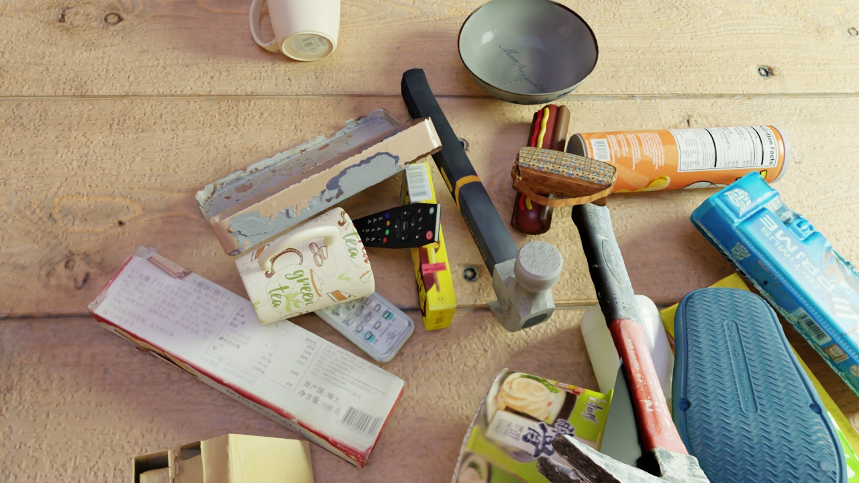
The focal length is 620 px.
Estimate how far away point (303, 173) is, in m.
0.552
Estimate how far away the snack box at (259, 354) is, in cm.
53.7
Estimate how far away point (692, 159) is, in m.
0.602
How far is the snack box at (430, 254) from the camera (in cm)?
57.8
